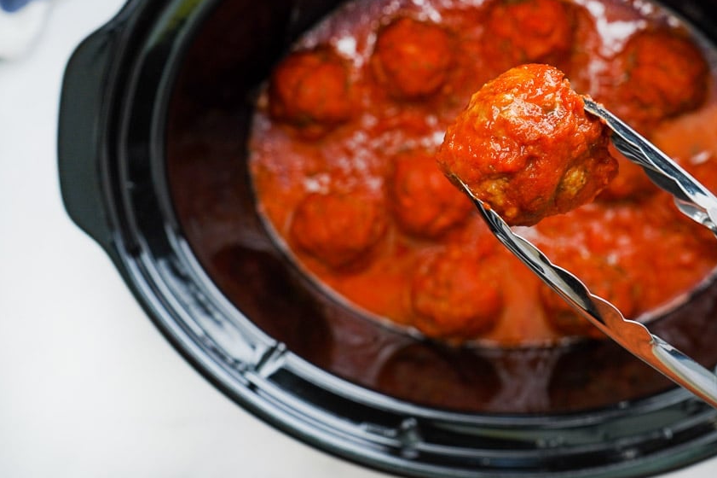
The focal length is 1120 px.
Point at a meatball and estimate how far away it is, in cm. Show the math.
Location: (528, 146)
Opposite edges: (450, 125), (615, 168)
Span in pixels = √((615 − 450)² + (168 − 125)²) = 171 px
Actual span ≈ 4.9 cm
Depth = focal length × actual span ÷ span in pixels = 1120 × 4.9 ÷ 171 = 32.1 cm
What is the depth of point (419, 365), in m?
0.46
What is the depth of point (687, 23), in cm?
49.4
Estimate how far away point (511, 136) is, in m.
0.32
